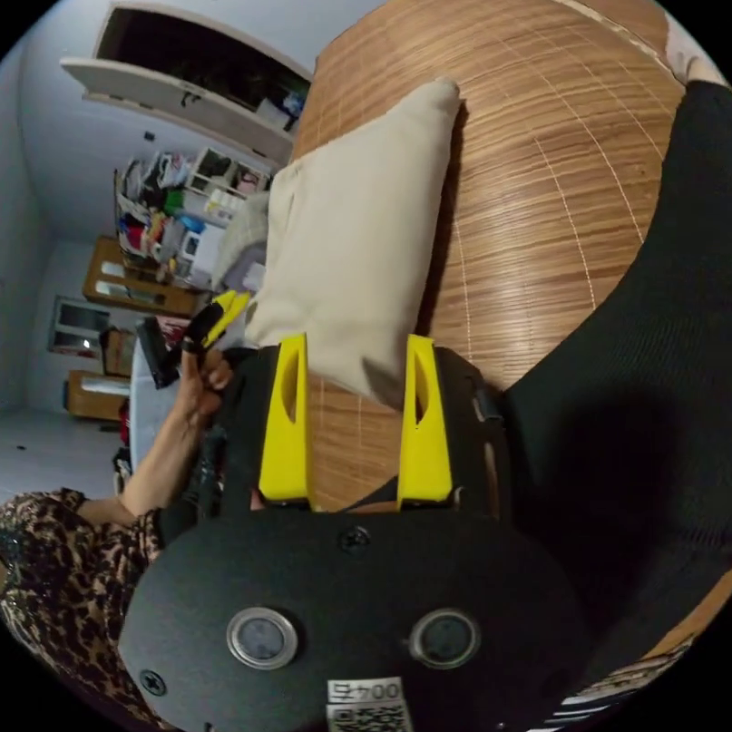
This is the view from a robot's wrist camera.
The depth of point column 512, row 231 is 0.18 m.
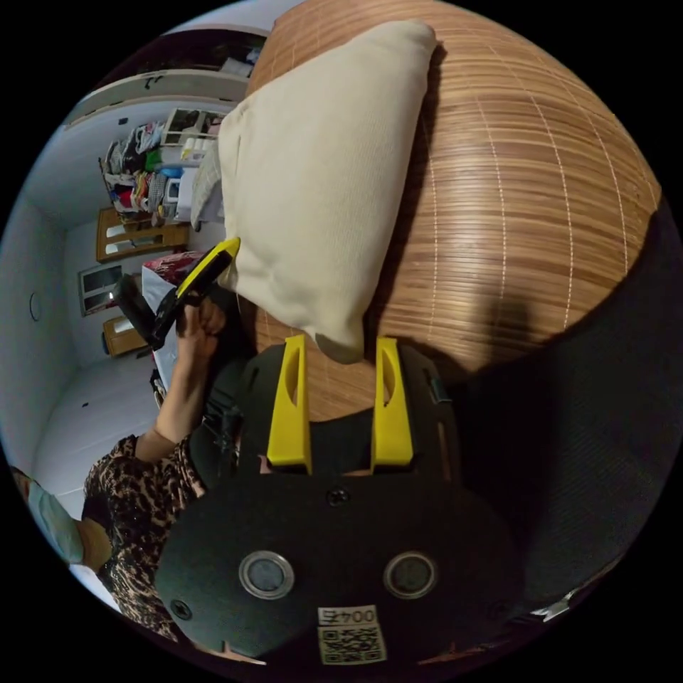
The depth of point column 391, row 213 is 0.11 m.
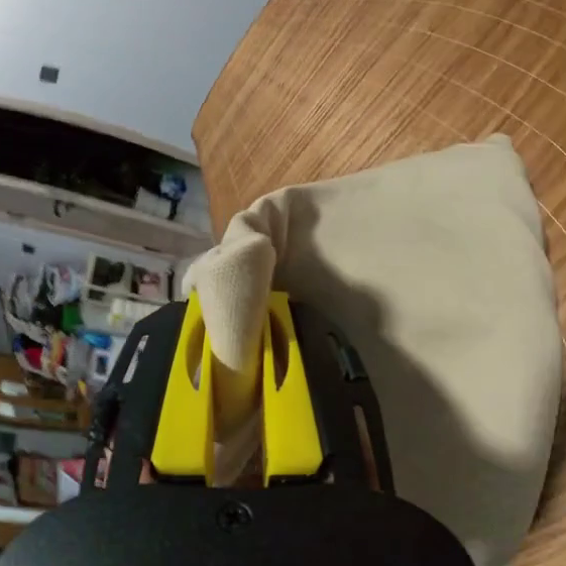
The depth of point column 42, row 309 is 1.82 m.
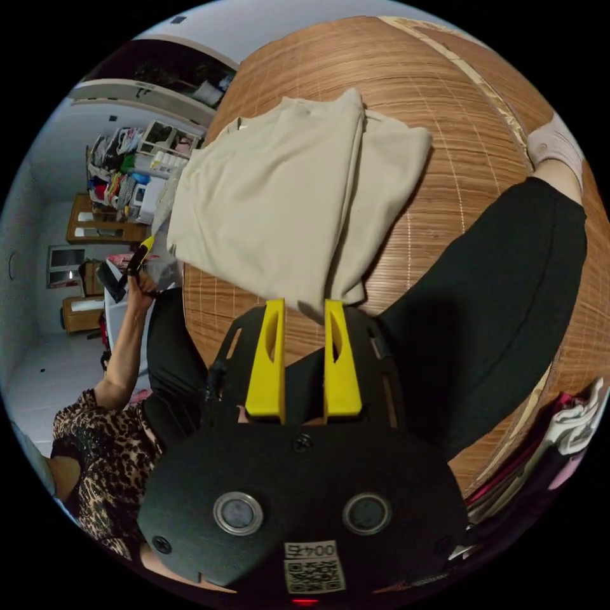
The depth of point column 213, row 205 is 0.27 m.
